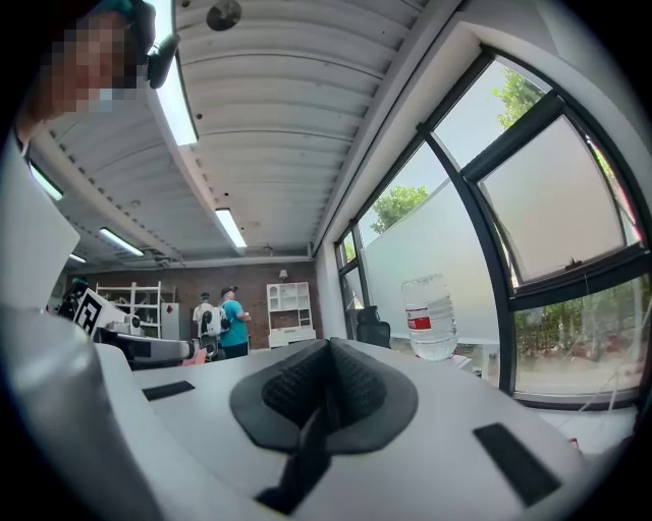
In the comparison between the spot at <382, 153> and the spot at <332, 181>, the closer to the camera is the spot at <382, 153>.
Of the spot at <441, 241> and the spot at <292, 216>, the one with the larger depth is the spot at <292, 216>.
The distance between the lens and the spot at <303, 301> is 435 cm.
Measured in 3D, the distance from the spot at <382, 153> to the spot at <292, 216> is 211 cm.
